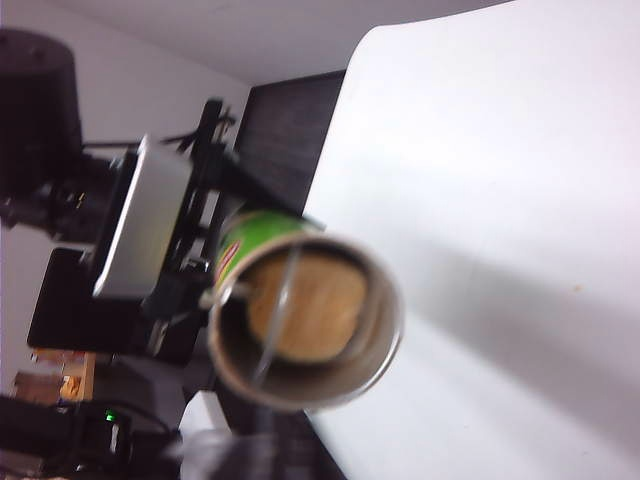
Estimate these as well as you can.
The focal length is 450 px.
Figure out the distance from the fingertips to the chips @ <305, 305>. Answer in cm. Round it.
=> My estimate: 8 centimeters.
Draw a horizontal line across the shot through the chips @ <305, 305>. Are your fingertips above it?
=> No.
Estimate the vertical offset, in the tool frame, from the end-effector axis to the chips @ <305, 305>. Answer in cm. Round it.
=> Move the gripper 3 centimeters down.
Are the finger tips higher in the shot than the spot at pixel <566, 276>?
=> No.
